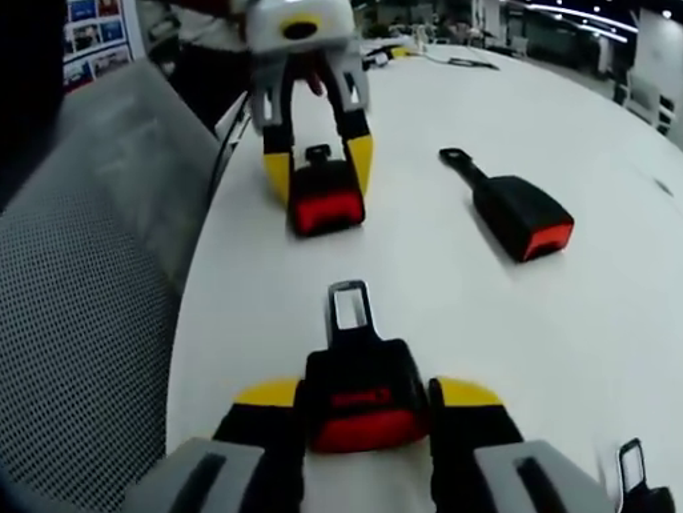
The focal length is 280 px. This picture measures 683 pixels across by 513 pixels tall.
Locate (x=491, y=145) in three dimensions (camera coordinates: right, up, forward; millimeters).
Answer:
(175, 130, 275)

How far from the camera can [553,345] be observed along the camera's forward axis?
0.117 m

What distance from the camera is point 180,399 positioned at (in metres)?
0.126

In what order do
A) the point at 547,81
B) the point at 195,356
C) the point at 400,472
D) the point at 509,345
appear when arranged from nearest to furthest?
the point at 400,472
the point at 509,345
the point at 195,356
the point at 547,81

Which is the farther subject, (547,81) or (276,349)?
(547,81)

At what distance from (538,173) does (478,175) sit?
8.4 centimetres

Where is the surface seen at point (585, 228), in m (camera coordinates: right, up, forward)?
(0.207, 0.024, 0.171)

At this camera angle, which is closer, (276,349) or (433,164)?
(276,349)

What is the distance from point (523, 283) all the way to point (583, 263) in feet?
0.211

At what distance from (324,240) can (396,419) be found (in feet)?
0.435

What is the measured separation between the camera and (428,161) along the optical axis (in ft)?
0.846

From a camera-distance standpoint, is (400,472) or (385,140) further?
(385,140)

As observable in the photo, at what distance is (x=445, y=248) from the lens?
177 millimetres

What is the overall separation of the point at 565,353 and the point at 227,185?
32.6 cm

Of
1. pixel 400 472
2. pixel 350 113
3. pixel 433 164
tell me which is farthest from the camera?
pixel 433 164

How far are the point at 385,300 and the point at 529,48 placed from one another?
6.040m

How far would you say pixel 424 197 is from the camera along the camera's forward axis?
0.714 ft

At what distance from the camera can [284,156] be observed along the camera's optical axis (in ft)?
0.680

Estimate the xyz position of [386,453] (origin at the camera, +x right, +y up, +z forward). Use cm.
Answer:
(1.9, -8.7, 10.0)

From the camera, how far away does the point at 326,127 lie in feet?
1.160

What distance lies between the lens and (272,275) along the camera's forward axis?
0.596 feet

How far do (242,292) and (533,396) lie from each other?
18.1 centimetres

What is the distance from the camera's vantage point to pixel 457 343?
132 millimetres
